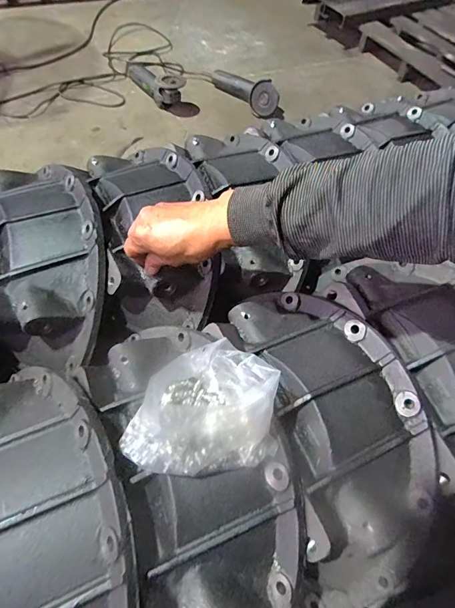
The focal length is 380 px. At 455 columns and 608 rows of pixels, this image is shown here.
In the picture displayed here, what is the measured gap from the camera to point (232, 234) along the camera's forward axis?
15.04 inches

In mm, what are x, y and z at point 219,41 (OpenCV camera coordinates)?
(-33, -1029, 1475)

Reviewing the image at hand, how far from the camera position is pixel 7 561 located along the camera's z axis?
306 mm

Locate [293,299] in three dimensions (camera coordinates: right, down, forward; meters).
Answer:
(0.090, -0.006, 0.511)

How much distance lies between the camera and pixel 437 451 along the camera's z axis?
0.395 meters

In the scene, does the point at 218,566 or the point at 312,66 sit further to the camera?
the point at 312,66

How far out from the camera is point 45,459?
0.355m

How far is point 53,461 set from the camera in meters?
0.353

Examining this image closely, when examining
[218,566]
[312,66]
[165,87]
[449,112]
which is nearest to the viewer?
[218,566]

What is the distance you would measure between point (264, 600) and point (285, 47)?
1.729m

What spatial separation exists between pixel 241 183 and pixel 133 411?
14.56 inches

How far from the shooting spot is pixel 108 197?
564 millimetres

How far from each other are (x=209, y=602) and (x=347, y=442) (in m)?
0.191

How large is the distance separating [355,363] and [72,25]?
1.720m

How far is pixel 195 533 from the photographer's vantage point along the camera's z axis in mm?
339

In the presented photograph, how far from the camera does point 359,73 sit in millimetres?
1426

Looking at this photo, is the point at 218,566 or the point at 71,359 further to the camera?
the point at 71,359

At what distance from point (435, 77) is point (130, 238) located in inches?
54.63

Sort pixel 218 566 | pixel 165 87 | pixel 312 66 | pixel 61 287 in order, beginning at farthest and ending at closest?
1. pixel 312 66
2. pixel 165 87
3. pixel 61 287
4. pixel 218 566

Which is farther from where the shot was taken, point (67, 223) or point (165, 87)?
point (165, 87)

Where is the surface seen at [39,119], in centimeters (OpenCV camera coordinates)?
(-56.9, -55.4, 113.3)

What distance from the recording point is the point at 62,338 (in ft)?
1.681

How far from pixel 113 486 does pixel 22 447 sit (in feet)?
0.342
